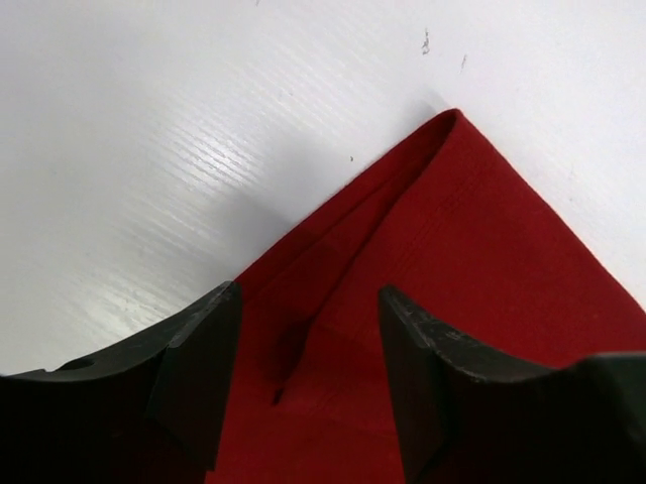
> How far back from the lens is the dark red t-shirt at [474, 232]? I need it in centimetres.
18.2 cm
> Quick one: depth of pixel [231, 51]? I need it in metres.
0.160 m
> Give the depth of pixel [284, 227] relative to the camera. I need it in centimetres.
17.1 cm
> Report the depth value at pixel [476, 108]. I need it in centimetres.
17.8 cm
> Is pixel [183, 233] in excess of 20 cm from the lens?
no
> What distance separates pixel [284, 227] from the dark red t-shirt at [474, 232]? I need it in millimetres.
87 mm
